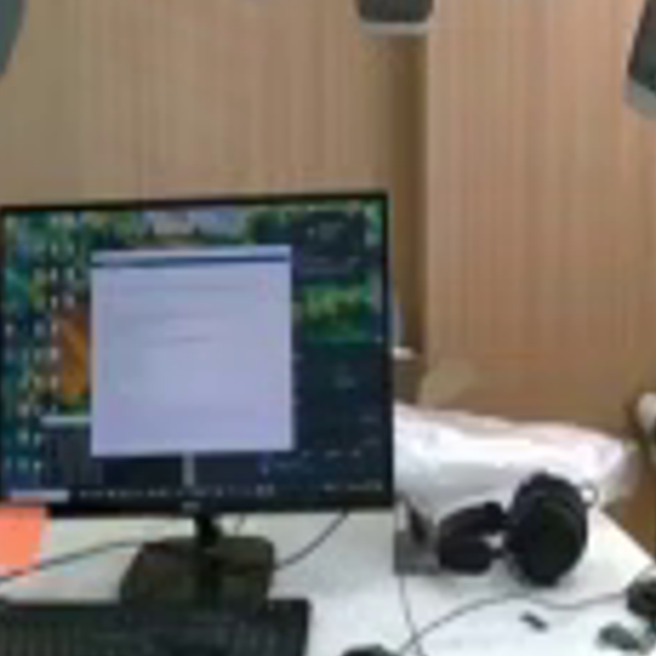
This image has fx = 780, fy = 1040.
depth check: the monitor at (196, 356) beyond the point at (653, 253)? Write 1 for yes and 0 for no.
0
